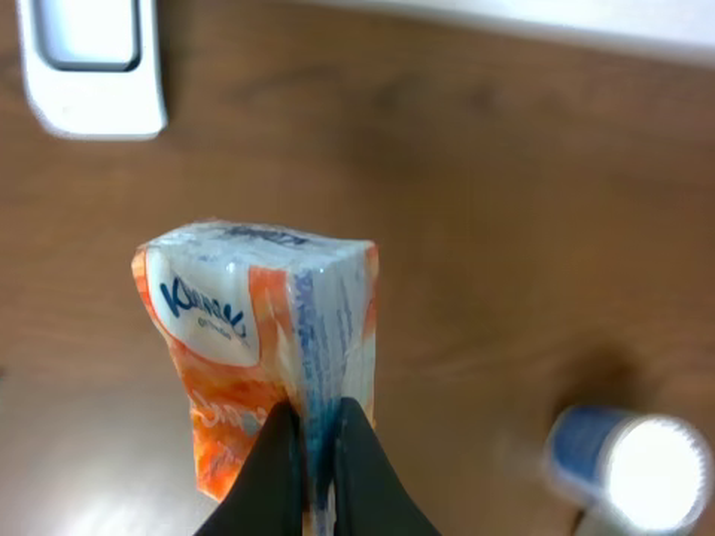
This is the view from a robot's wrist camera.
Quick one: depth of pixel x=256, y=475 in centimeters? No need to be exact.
6 cm

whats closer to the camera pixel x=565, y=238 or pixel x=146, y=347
pixel x=146, y=347

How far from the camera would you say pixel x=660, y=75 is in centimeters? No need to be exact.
53 cm

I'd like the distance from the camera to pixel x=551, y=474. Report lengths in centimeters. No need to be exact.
44 cm

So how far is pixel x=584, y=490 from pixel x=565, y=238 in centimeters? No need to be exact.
22 cm

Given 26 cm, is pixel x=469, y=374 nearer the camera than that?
no

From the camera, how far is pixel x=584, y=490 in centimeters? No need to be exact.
40 cm

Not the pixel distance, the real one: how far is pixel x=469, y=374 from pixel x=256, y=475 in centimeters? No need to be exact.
40 cm

